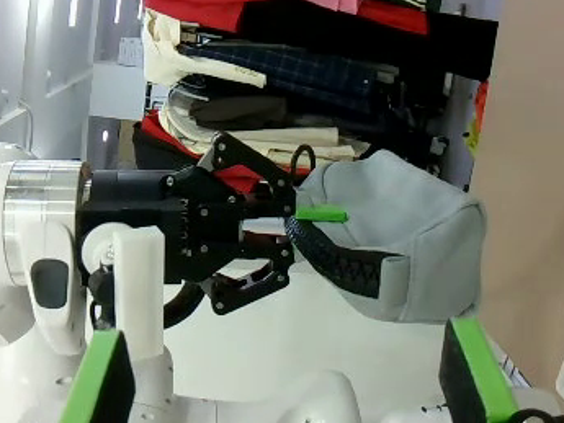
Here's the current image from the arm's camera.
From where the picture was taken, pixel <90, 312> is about 0.3 m away.
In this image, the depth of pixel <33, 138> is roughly 3.7 m.
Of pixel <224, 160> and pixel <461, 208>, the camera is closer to pixel <461, 208>.
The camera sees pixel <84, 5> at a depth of 4.3 m.
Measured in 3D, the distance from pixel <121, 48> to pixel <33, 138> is 1.6 m.
